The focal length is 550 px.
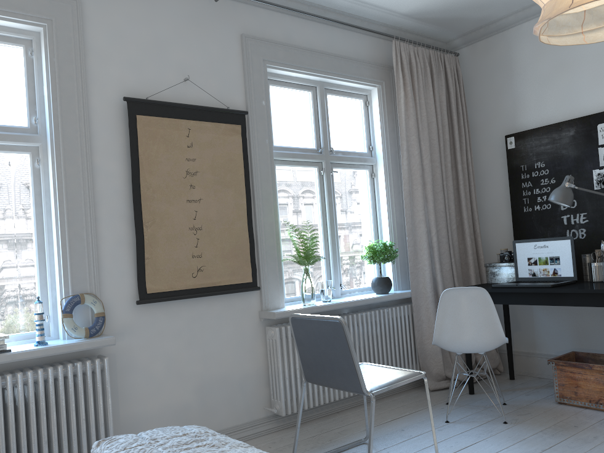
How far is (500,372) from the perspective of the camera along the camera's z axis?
4.38 m

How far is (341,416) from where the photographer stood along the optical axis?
141 inches

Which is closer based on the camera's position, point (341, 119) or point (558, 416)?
point (558, 416)

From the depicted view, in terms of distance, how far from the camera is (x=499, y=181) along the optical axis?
14.6 ft

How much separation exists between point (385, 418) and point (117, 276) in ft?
6.15

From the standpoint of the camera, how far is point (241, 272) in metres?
3.35

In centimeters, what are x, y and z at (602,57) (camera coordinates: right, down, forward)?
(209, -117, 380)

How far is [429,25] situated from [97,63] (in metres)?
2.62

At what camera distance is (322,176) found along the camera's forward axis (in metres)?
4.00

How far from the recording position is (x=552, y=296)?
338cm

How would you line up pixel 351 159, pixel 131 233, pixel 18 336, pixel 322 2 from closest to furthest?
1. pixel 18 336
2. pixel 131 233
3. pixel 322 2
4. pixel 351 159

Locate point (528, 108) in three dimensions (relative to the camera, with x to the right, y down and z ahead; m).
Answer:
(1.76, -0.92, 4.24)

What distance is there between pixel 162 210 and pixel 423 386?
243 cm

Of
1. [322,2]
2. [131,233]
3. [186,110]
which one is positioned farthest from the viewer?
[322,2]

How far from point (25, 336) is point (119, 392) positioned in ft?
1.81

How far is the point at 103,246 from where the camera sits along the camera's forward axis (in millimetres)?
2901

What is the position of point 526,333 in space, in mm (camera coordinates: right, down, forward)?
(1778, 848, 4300)

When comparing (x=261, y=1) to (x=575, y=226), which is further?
(x=575, y=226)

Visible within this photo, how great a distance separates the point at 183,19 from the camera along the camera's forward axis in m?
3.31

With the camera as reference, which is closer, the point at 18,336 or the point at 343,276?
the point at 18,336

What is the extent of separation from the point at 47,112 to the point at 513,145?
331 centimetres

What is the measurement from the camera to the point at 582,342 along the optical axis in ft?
13.0

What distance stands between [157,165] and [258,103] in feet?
2.81
